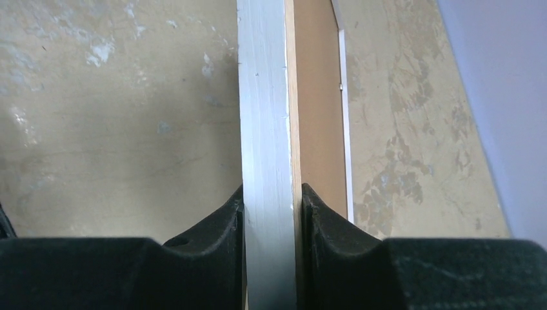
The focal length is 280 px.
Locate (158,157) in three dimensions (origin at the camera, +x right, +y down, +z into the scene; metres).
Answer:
(-0.147, -0.003, 0.342)

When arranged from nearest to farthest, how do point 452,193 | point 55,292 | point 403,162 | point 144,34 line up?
point 55,292 < point 144,34 < point 403,162 < point 452,193

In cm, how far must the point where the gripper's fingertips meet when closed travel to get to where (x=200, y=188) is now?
23.1

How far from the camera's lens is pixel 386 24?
465 mm

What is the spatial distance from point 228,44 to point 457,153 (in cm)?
44.5

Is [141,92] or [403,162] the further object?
[403,162]

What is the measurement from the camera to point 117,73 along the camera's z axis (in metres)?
0.329

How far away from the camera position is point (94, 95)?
320 millimetres

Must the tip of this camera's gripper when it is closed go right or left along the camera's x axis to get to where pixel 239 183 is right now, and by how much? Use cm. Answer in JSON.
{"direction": "left", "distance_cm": 5.1}

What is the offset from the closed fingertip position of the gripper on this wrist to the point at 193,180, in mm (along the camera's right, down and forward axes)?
(-107, 11, 205)

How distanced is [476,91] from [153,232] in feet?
1.967

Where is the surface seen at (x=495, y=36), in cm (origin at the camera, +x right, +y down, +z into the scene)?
(36.7, -20.9, 46.9)

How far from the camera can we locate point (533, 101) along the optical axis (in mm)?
457

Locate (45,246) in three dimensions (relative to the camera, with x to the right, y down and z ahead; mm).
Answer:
(-28, 10, 33)

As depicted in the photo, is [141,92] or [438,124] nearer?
[141,92]

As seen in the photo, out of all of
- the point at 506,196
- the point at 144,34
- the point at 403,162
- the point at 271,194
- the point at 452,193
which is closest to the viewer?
the point at 271,194

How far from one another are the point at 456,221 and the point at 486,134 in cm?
18.0

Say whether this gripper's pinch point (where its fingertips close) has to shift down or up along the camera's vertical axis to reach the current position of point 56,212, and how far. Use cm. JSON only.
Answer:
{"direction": "down", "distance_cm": 4.3}

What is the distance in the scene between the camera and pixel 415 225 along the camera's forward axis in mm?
475

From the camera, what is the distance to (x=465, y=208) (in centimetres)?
51.7

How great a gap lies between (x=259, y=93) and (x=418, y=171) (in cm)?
44.5

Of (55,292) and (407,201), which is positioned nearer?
(55,292)

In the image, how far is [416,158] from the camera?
0.479 m

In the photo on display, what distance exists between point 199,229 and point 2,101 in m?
0.348

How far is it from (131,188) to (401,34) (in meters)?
0.480

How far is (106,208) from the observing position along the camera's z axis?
0.321 meters

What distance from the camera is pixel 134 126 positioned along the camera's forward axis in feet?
1.095
